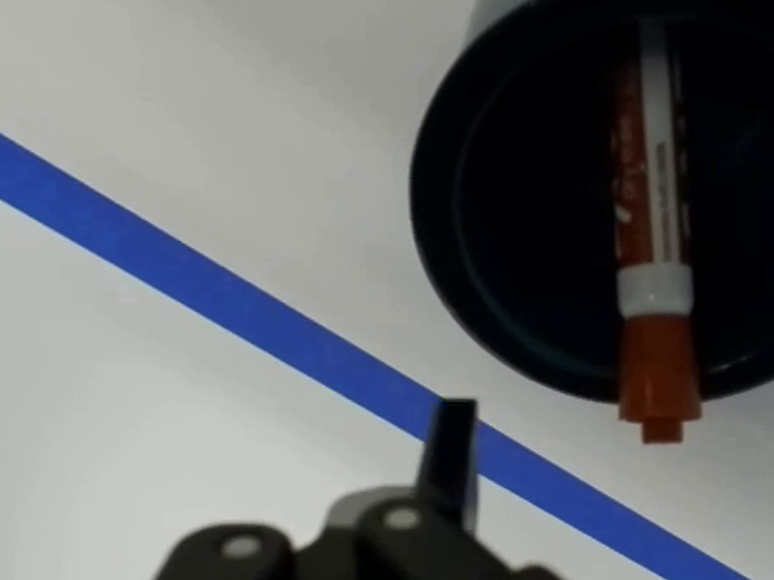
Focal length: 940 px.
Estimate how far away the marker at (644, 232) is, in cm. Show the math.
Real size: about 1.5 cm
Opposite edges: (615, 233), (685, 231)
Size in pixels = sqrt((685 - 615)^2 + (233 - 231)^2) = 70 px
Distance = focal length * real size / size in pixels = 940 * 1.5 / 70 = 20.1 cm
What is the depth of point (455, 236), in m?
0.20
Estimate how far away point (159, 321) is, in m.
0.34
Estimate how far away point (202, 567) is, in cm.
10.7
